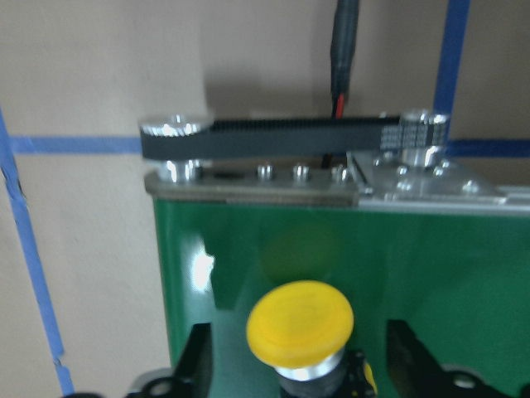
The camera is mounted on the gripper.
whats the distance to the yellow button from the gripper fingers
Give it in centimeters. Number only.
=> 1.6
